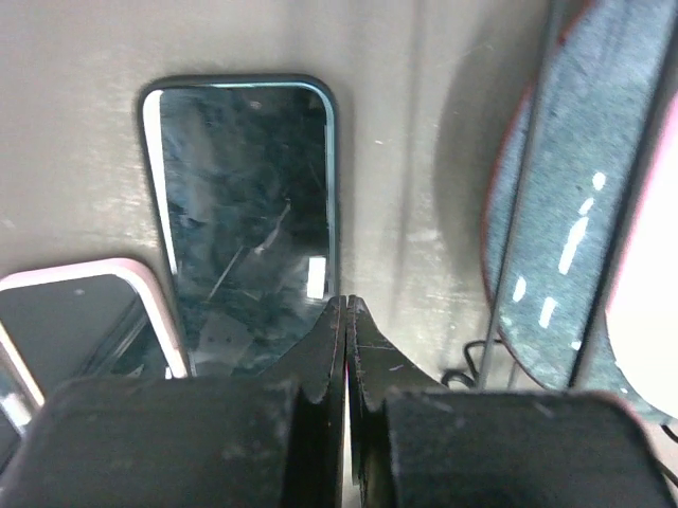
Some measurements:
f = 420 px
Question: Okay, the spot at (149,339) versus the spot at (34,26): which one's closer to the camera?
Answer: The spot at (34,26).

Question: Under 0.35 m from the camera, the spot at (332,191)? Write 1 for yes and 0 for no.
Answer: 1

Question: Is the spot at (459,411) nearer to the camera than the spot at (200,216), or the other way round?
Answer: The spot at (459,411).

Question: Depth estimate for the pink-rimmed phone case located at (79,318), please. (in m)
Answer: About 0.186 m.

Question: Compute the norm of the vector from the pink-rimmed phone case located at (79,318) to the spot at (332,191). (in m)
Answer: About 0.128 m.

